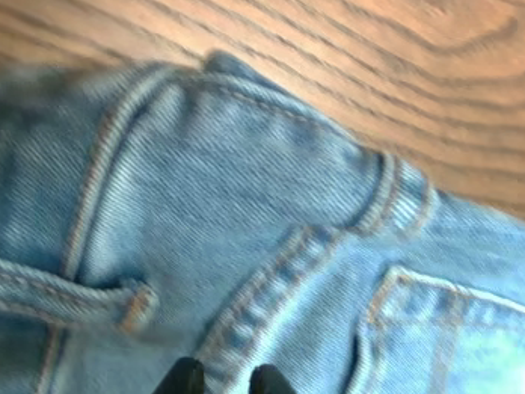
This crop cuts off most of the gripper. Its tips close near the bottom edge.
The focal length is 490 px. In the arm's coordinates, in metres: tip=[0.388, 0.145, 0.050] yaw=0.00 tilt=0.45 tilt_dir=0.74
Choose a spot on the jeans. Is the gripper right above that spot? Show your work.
Jeans: at (128, 218)
Where the gripper would land: (169, 301)
Error right in the image ≈ -0.011 m
Error up in the image ≈ 0.025 m
Image right, in the arm's axes = (cos(yaw), sin(yaw)) = (cos(0.00), sin(0.00)) = (1.000, 0.000)
Image up, in the arm's axes = (-sin(yaw), cos(yaw)) = (0.000, 1.000)
Move = error right * image right + error up * image up = -0.011 * (1.000, 0.000) + 0.025 * (0.000, 1.000) = (-0.011, 0.025) m
New position = tip + move = (0.388, 0.145) + (-0.011, 0.025) = (0.377, 0.170) m
Length of the move = sqrt((-0.011)^2 + 0.025^2) = 0.027 m
Lined up (within 0.02 m)? 0.027 >= 0.02, so no
